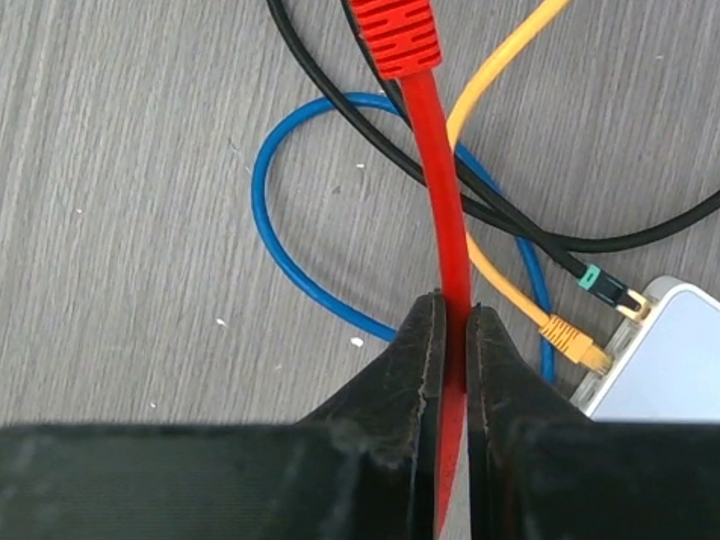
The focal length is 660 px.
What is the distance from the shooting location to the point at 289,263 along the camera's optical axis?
28.0cm

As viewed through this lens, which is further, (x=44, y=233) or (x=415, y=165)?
(x=44, y=233)

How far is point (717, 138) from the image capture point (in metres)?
0.28

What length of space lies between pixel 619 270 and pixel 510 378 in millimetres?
222

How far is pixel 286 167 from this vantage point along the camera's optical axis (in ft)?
0.99

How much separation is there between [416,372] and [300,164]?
0.694 feet

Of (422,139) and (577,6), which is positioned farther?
(577,6)

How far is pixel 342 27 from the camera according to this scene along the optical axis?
0.29 m

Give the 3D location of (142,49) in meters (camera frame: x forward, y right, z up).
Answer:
(0.299, -0.092, 0.096)

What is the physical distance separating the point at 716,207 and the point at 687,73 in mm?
64

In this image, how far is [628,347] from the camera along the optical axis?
10.92 inches

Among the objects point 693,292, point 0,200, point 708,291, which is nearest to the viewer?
point 693,292

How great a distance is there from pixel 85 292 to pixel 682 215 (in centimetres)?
27.1

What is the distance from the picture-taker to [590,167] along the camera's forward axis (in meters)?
0.29

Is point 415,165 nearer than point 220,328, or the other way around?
point 415,165

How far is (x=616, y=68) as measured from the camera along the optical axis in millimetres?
281

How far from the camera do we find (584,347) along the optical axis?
11.15 inches

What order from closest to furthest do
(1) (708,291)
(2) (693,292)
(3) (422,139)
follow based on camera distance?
(3) (422,139), (2) (693,292), (1) (708,291)

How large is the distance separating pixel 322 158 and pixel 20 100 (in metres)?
0.13

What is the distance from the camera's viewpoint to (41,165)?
31.0cm

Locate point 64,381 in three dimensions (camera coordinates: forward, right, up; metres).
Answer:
(0.322, -0.131, -0.050)

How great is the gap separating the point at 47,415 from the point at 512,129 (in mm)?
247

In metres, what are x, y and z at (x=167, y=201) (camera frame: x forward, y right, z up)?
(0.307, -0.083, 0.031)
